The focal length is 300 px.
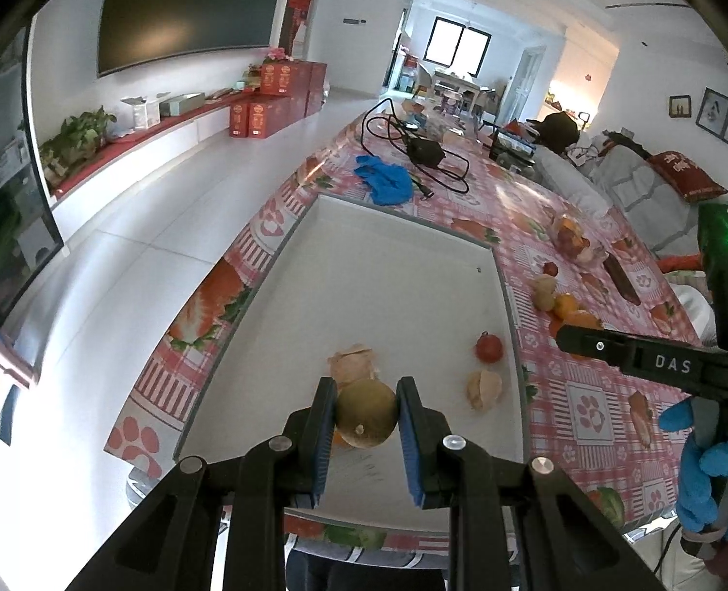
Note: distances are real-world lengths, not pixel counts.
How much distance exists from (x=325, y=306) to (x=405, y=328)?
0.228ft

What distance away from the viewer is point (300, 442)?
7.5 centimetres

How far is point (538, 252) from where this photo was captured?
418mm

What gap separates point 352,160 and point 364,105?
12.247ft

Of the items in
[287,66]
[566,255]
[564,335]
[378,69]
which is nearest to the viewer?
[564,335]

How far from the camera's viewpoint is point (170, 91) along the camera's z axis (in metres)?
1.31

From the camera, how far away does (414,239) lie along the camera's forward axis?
33.0cm

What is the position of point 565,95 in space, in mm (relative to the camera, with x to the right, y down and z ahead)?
(3038, -3109, 2971)

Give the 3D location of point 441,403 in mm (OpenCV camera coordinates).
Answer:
(58, 80, 207)

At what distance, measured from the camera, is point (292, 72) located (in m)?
1.87

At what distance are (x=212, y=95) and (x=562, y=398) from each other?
259.6cm

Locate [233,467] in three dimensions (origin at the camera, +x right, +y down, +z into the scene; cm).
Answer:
(-3.6, 4.7, 6.7)

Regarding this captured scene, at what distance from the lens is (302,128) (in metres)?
2.23

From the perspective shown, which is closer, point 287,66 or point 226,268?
point 226,268

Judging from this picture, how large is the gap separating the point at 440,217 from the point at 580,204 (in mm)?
1676

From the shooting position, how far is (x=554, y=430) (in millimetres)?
207

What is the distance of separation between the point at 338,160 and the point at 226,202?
1068 mm

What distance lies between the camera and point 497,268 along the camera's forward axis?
294 mm

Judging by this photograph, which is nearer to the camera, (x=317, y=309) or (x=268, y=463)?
(x=268, y=463)

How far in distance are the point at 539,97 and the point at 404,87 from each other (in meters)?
2.47

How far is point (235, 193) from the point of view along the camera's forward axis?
4.479 feet

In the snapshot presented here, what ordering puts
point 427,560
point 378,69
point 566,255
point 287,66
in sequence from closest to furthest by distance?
1. point 427,560
2. point 566,255
3. point 287,66
4. point 378,69

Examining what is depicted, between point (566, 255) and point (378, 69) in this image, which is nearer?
point (566, 255)
